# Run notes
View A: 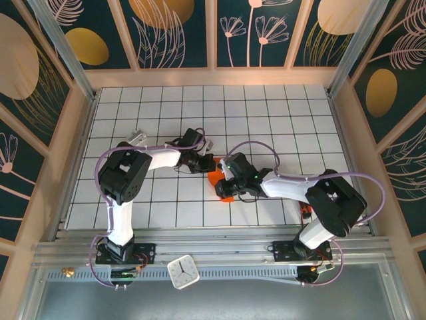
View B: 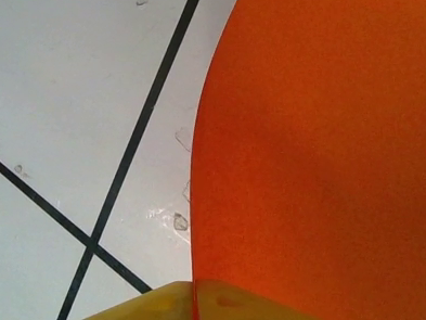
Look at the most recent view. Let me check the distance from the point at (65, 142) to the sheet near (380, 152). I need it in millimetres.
104

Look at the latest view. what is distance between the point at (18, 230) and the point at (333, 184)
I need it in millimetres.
121

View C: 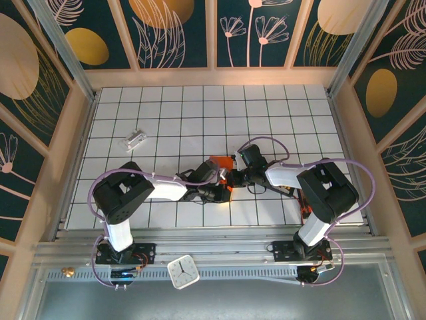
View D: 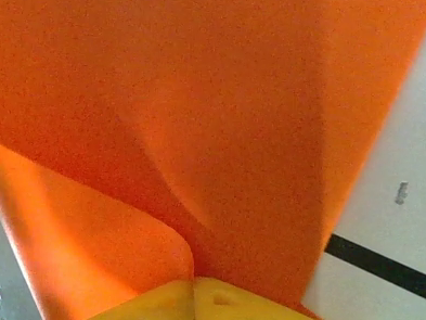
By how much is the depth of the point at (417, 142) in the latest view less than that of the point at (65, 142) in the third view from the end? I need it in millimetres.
79

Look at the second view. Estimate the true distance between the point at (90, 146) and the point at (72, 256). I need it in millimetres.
41

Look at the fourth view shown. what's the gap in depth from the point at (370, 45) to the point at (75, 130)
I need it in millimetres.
34

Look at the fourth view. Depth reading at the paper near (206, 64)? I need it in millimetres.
87

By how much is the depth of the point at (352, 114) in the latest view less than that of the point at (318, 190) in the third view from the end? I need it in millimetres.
41

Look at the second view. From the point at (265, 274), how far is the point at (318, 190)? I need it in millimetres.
28

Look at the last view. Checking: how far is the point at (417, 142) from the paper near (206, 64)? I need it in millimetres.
41

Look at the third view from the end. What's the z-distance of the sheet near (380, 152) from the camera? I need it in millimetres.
110

